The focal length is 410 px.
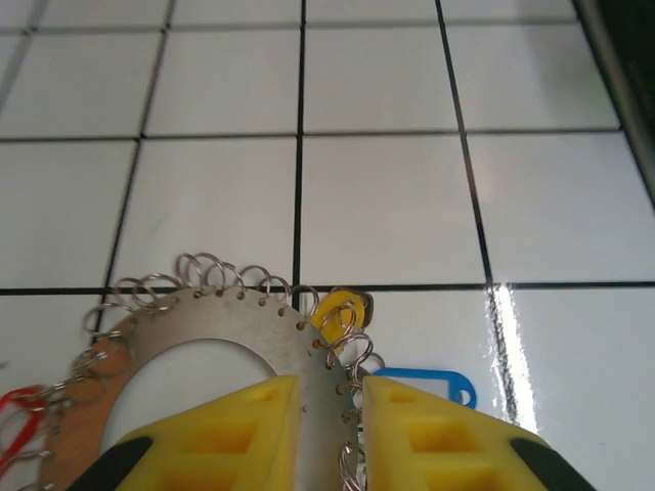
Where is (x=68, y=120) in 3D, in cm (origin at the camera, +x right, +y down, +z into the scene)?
(-16.6, -8.2, 25.9)

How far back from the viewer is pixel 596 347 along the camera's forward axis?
0.194 metres

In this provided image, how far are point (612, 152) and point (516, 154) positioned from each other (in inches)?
2.28

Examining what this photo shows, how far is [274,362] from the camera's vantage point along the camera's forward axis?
0.192 meters

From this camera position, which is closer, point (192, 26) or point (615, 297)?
point (615, 297)

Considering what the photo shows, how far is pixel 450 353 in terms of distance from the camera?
194 mm

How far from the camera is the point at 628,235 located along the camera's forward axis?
8.59 inches

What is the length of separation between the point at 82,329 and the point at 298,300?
0.110 meters

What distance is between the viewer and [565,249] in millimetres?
215

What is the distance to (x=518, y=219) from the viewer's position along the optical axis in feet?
0.733

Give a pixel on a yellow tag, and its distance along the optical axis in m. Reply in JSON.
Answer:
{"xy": [338, 310], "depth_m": 0.200}

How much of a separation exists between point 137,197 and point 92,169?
3.8 cm

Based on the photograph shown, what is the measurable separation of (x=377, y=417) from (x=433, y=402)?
0.012 meters

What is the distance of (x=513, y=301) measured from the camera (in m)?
0.204

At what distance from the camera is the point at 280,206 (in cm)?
23.0

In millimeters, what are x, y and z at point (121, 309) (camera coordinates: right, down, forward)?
(-105, 32, 206)

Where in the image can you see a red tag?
(14,421)

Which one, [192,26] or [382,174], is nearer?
[382,174]

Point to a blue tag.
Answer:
(430, 387)

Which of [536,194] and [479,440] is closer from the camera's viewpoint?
[479,440]
